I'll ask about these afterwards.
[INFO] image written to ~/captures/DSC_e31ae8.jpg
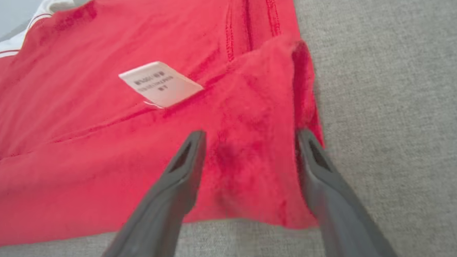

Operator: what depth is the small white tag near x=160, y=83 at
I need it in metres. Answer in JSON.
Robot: {"result_m": 0.134}
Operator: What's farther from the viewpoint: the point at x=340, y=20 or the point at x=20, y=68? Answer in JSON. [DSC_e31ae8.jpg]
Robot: {"result": "point at x=20, y=68"}
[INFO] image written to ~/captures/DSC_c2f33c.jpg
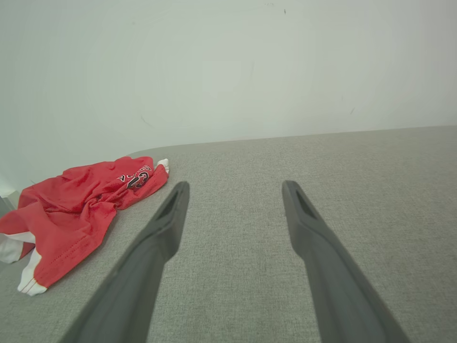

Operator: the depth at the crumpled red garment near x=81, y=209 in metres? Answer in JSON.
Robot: {"result_m": 0.329}
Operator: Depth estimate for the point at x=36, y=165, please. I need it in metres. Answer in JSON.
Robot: {"result_m": 0.784}
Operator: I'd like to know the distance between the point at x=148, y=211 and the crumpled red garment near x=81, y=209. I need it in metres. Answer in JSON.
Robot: {"result_m": 0.103}
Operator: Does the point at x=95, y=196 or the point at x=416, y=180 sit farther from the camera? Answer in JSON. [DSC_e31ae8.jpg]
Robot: {"result": "point at x=95, y=196"}
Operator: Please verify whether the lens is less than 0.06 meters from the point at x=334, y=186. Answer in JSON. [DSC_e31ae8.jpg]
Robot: {"result": false}
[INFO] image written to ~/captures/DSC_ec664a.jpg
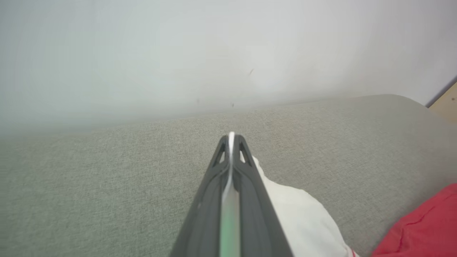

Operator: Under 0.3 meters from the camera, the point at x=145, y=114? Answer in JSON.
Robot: {"result": false}
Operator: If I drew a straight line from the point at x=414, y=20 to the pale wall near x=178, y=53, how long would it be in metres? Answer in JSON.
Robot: {"result_m": 0.693}
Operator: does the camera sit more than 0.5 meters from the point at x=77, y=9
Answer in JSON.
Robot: {"result": false}
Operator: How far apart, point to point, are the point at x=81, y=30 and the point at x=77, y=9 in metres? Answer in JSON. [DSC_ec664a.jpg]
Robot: {"result_m": 0.028}
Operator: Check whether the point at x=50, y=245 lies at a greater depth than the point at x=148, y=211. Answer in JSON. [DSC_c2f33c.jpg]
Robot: {"result": false}
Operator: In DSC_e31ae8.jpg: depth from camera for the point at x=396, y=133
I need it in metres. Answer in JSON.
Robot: {"result_m": 0.099}
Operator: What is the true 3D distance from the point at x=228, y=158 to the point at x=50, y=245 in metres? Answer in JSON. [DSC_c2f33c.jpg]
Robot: {"result_m": 0.283}
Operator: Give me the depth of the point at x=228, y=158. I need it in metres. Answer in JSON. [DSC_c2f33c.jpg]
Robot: {"result_m": 0.421}
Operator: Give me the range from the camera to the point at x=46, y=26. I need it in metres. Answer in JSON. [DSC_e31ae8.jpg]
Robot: {"result_m": 0.293}
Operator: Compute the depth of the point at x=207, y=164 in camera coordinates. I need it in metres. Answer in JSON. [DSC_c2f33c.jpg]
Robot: {"result_m": 0.411}
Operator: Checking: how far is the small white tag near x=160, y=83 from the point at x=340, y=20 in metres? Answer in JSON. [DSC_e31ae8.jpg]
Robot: {"result_m": 0.107}
